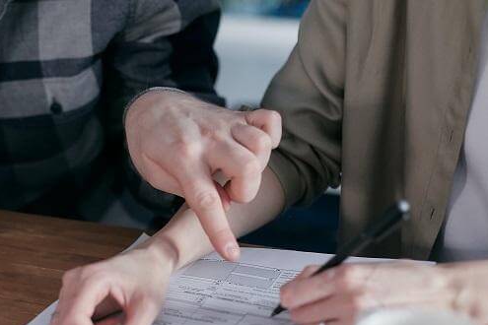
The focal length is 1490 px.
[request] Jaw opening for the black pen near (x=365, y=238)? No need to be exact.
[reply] 0.01 metres
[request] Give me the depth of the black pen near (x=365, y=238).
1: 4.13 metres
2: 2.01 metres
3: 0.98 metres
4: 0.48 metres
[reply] 3
